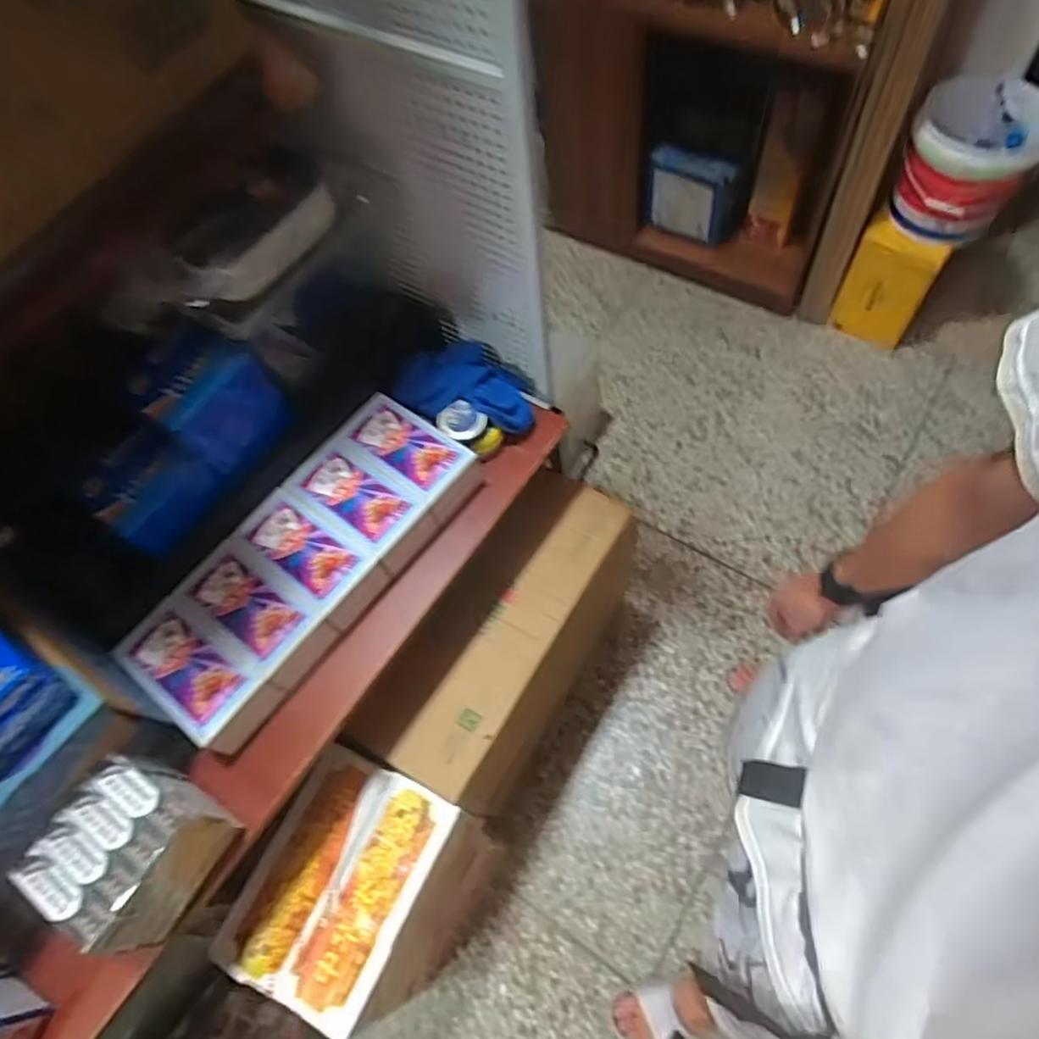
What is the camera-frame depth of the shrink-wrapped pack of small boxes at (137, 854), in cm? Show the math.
Edges: (184, 774), (56, 929)
Actual size across the line of sight: about 21.8 cm
Size in pixels = sqrt((184 - 56)^2 + (929 - 774)^2) = 201 px
Focal length: about 660 px
Depth = focal length * actual size / size in pixels = 660 * 21.8 / 201 = 71.6 cm
